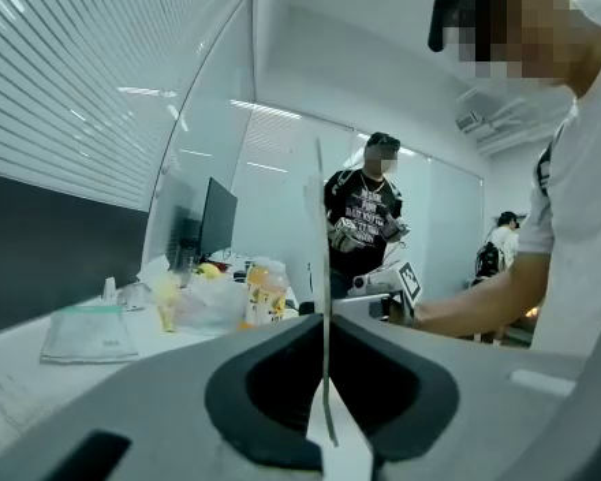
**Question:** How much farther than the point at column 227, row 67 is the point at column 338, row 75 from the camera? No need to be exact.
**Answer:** 42 inches

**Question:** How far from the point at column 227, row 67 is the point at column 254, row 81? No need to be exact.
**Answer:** 34 inches

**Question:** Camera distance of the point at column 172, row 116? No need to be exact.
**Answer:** 26 inches

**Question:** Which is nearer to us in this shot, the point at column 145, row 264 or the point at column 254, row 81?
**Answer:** The point at column 145, row 264

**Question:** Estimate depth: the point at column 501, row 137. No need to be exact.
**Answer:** 84 inches

